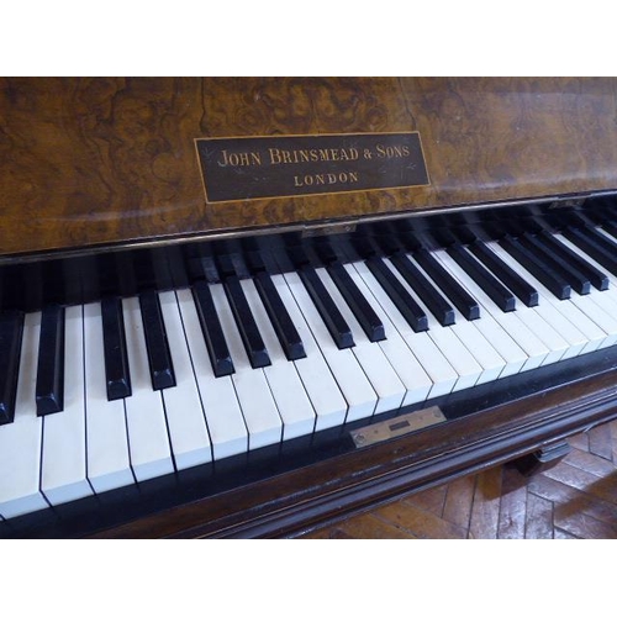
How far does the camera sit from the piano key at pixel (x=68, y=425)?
35.8 centimeters
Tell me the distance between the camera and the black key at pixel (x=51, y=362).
37.4 centimeters
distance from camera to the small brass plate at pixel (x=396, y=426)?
41.5 centimeters
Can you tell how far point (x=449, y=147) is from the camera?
45.5 centimeters
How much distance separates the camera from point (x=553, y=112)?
48.2 centimeters
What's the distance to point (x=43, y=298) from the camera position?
40.3 centimeters
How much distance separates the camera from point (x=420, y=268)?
47.9 centimeters
